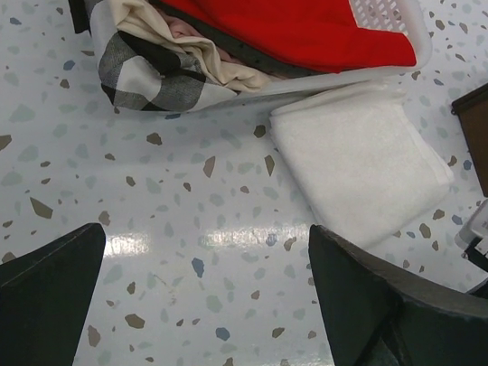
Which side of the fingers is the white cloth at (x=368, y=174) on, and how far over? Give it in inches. Right by 7.0in.
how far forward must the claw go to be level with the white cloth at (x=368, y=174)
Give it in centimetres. 19.1cm.
